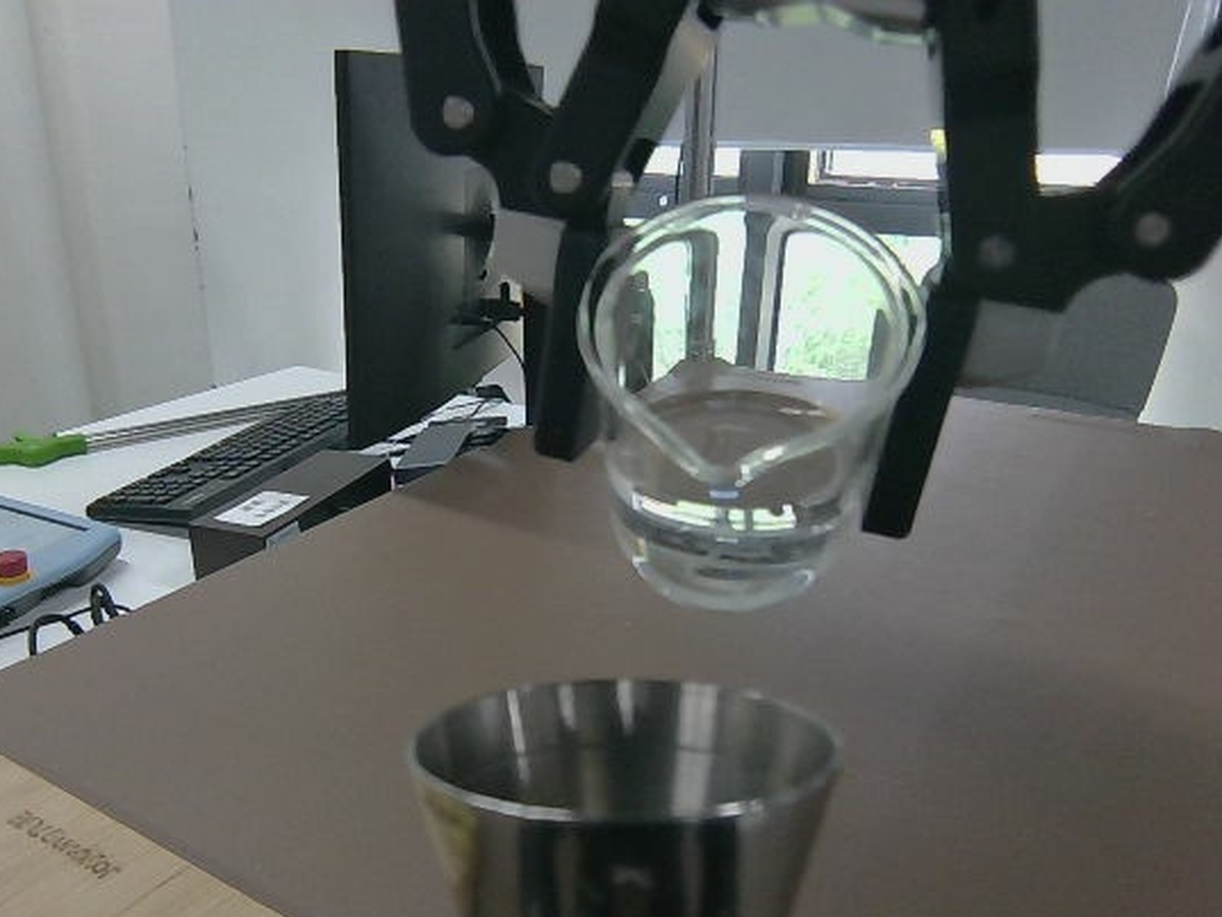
Prompt: How far are the cup at (x=749, y=331) and the jigger at (x=622, y=824) from each other?
[1] 6.7 in
[2] 13.8 in
[3] 3.3 in
Response: [3] 3.3 in

Prompt: The cup at (x=749, y=331): how wide?
[1] 1.9 in
[2] 1.2 in
Response: [1] 1.9 in

Prompt: From this vantage point, how far off is the cup at (x=749, y=331)?
[1] 3.4 in
[2] 6.3 in
Response: [2] 6.3 in

